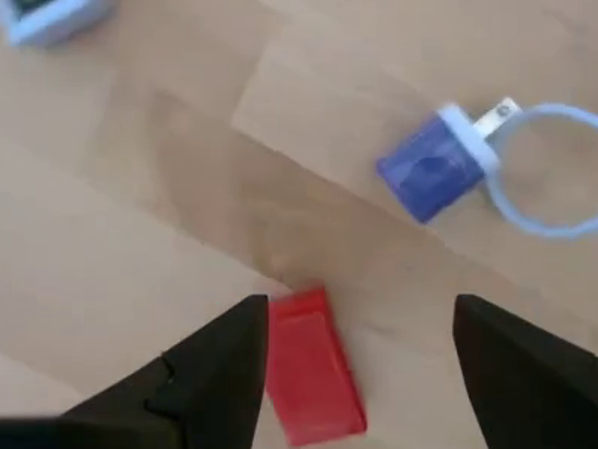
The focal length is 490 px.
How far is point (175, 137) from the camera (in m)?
0.19
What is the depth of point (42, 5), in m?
0.17
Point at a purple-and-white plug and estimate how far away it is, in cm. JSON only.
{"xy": [442, 159], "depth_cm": 15.8}
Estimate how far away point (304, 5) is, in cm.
17.7
